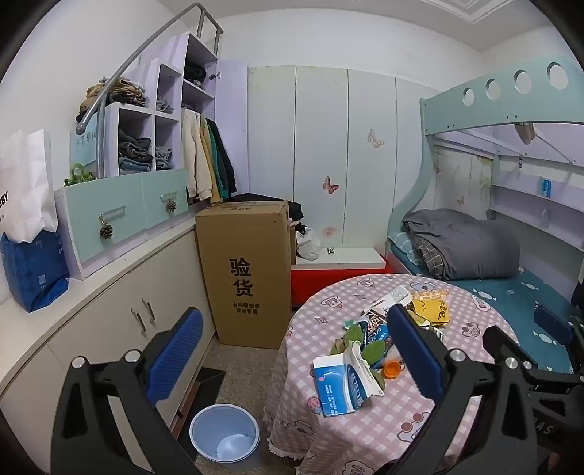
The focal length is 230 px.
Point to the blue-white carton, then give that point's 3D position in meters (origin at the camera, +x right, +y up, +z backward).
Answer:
(339, 380), at (0.073, -0.217, -0.305)

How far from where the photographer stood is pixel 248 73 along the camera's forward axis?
1.354m

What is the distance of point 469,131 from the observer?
1.025 m

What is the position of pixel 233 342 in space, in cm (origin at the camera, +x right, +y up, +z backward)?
(-37.8, -60.8, -126.7)

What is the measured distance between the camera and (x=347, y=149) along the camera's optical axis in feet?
5.051

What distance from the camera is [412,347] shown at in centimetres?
8.0

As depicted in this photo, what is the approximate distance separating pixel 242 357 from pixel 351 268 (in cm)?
91.6

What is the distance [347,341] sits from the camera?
361 mm

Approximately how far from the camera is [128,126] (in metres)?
0.725

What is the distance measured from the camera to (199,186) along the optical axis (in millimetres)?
1128

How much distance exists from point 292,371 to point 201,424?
0.597 meters

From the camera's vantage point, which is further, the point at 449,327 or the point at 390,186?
the point at 390,186

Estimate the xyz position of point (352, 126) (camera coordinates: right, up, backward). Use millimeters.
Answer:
(434, 884, -1479)

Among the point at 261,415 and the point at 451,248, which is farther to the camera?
the point at 451,248

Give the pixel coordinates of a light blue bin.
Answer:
(225, 431)

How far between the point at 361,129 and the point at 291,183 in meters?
0.689

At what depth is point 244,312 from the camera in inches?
46.65

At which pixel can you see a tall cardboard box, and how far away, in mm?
(248,274), 1106 mm

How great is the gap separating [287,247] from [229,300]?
0.435 metres

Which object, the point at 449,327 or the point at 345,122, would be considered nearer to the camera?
the point at 449,327
